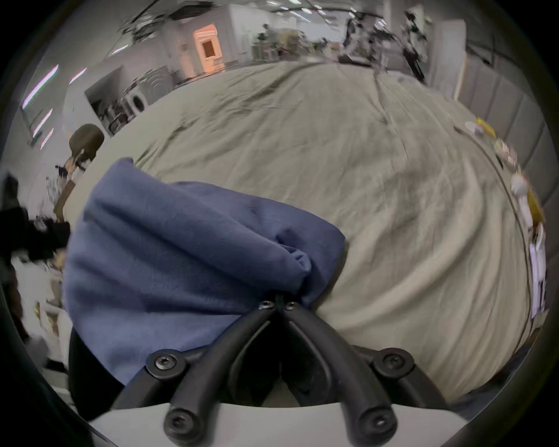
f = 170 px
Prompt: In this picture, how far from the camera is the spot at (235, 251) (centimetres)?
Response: 9.3 centimetres

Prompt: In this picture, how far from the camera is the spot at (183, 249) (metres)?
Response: 0.096 metres

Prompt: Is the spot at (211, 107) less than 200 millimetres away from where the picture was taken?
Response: No

